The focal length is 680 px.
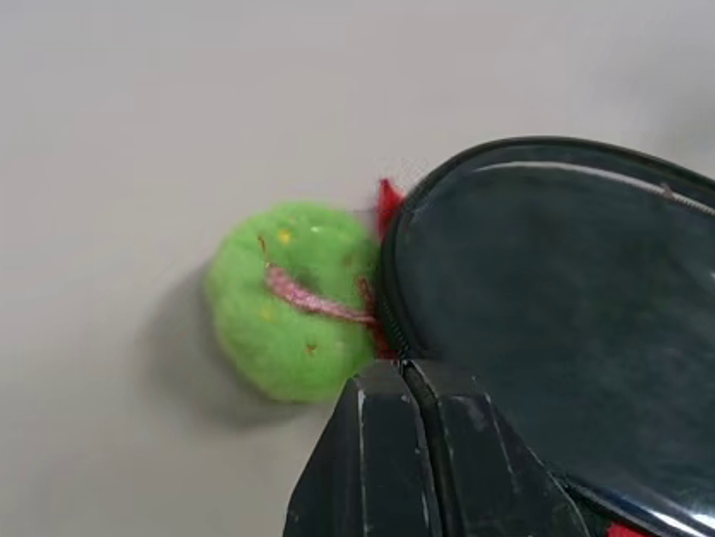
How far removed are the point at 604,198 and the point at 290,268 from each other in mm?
136

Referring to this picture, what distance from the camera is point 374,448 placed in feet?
0.221

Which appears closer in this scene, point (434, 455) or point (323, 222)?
point (434, 455)

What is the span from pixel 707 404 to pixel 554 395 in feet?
0.175

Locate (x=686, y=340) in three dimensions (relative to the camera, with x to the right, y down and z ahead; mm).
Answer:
(113, 25, 232)

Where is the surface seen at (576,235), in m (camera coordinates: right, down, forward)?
(0.082, -0.012, 0.258)

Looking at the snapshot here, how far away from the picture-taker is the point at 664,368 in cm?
22.1

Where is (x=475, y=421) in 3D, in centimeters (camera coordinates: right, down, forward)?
(1.3, 1.7, 7.3)

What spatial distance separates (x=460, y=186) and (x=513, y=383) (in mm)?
86

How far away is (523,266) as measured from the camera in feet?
0.785

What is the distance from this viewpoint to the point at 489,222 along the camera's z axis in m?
0.249

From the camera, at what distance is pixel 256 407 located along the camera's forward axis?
213 millimetres

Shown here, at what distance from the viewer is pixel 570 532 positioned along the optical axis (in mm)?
63

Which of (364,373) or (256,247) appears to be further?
(256,247)

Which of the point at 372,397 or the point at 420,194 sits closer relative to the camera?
the point at 372,397

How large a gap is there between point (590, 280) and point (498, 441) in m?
0.186

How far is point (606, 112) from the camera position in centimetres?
36.5

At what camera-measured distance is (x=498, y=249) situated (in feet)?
0.790

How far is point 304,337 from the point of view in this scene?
0.652ft

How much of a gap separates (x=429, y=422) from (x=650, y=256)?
212 millimetres

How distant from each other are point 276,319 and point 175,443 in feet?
0.158
